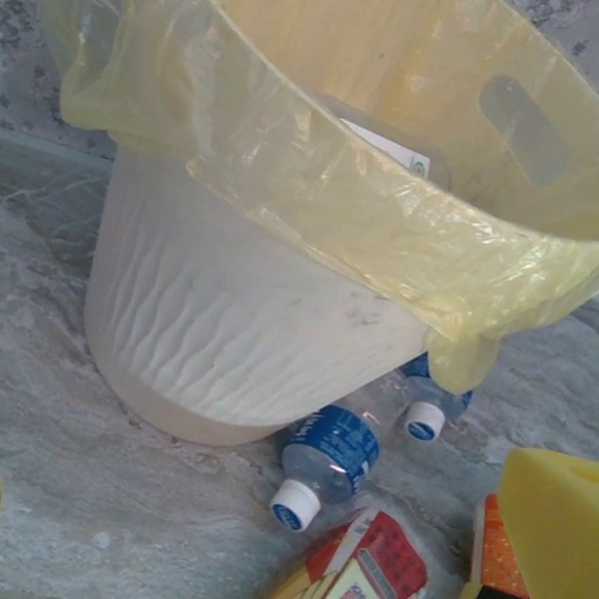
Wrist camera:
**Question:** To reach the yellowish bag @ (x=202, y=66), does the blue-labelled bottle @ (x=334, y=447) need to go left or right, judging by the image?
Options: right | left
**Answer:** left

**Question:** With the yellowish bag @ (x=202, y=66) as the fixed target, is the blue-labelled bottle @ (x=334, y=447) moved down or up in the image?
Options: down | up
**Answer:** up

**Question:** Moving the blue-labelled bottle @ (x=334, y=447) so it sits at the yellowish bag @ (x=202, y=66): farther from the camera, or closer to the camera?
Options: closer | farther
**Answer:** closer

